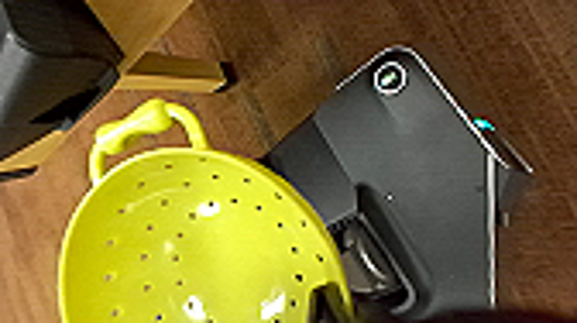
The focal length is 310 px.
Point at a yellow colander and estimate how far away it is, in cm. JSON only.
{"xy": [197, 245], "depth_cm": 16.8}
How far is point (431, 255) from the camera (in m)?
0.533
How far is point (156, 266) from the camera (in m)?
0.164
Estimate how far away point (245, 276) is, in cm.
16.1
